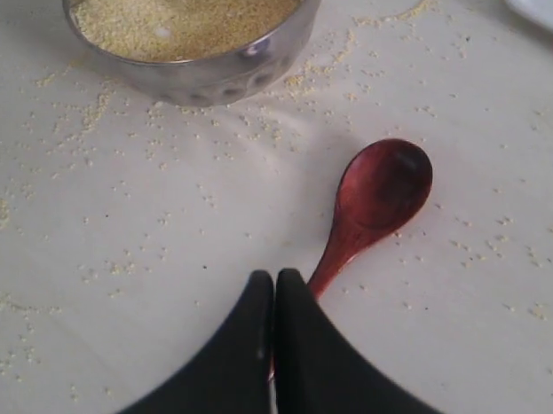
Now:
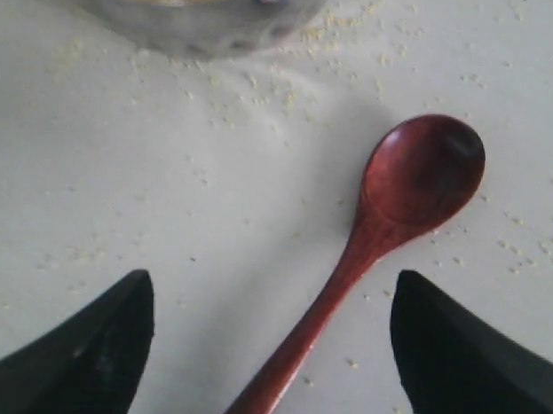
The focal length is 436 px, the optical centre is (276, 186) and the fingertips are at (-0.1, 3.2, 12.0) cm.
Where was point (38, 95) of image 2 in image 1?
[76, 143]
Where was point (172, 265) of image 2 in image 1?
[189, 272]
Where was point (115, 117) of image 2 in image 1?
[138, 157]
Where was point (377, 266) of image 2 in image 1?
[352, 264]
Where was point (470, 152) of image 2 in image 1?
[419, 169]
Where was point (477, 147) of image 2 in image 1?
[426, 165]
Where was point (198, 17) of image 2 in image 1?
[196, 71]
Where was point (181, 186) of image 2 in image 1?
[193, 209]
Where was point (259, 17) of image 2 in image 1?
[244, 68]
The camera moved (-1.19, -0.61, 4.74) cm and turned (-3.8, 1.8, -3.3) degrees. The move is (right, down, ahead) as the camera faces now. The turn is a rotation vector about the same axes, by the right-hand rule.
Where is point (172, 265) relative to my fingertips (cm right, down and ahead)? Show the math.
In image 1: (189, 272)
Lens distortion: small
With the camera's turn undone = (189, 272) rotated by (3.8, -1.8, 3.3) degrees = (172, 237)
Parallax in y = 237 - 265 = -28 px
Pixels from centre = 237 - 186 = 51 px
Depth = (focal length * move down - pixels from centre * move ahead) / parallax = (436 * (-0.61) - 51 * 4.74) / (-28) = (-265.96 - 241.74) / (-28) = -507.7 / (-28) = 18.1 cm
Right of the camera = (x - centre x) * depth / focal length = (172 - 276) * 18.1 / 436 = -4.3 cm
Down from the camera = (y - centre y) * depth / focal length = (265 - 186) * 18.1 / 436 = 3.3 cm
From the fingertips = (right, down, depth) - fingertips = (-4.3, 3.3, 18.1) - (-0.1, 3.2, 12.0) = (-4.2, 0.1, 6.1) cm
Would the fingertips close on that exact spot? no
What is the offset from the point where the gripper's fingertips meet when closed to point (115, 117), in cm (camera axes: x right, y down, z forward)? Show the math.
In image 1: (138, 157)
Lens distortion: small
With the camera's turn undone = (138, 157) rotated by (3.8, -1.8, 3.3) degrees = (124, 119)
Parallax in x = 124 - 115 = 9 px, too small to triangulate
Estimated depth ≈ 22.0 cm
Right of the camera = (x - centre x) * depth / focal length = (115 - 276) * 22.0 / 436 = -8.1 cm
Down from the camera = (y - centre y) * depth / focal length = (117 - 186) * 22.0 / 436 = -3.5 cm
From the fingertips = (right, down, depth) - fingertips = (-8.1, -3.5, 22.0) - (-0.1, 3.2, 12.0) = (-8.0, -6.7, 10.0) cm
Would the fingertips close on that exact spot? no
